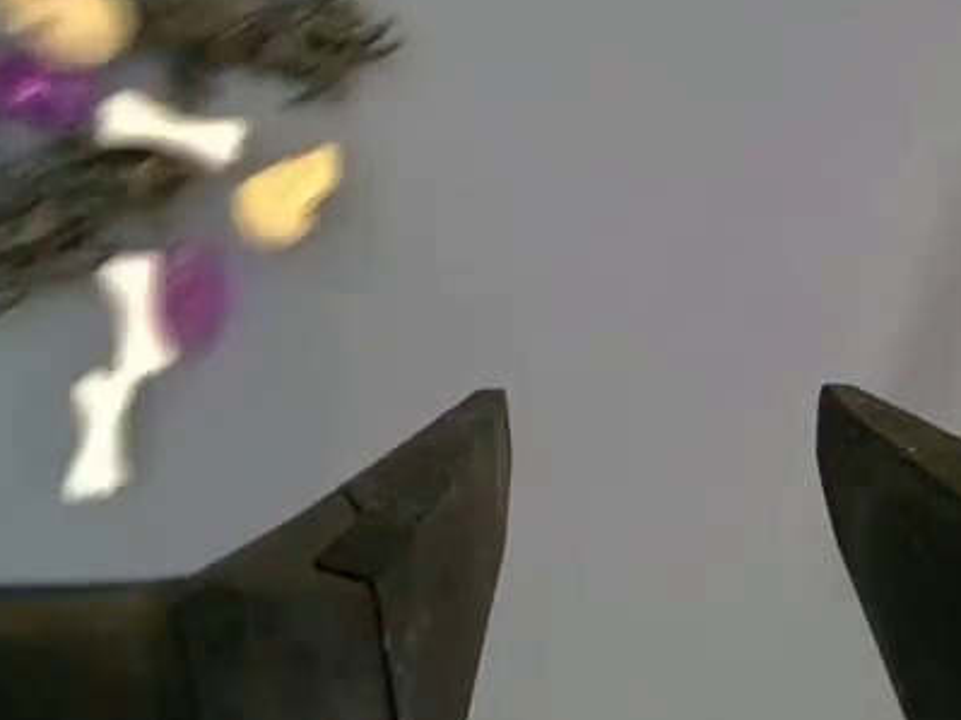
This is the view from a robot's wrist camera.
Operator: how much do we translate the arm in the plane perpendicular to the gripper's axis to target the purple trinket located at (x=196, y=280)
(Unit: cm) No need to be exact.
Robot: Left: 9 centimeters, up: 0 centimeters
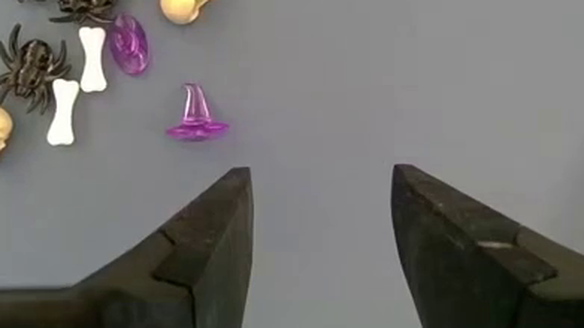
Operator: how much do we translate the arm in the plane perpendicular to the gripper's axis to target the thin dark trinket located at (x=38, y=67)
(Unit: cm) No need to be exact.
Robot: Left: 10 centimeters, up: 1 centimeter
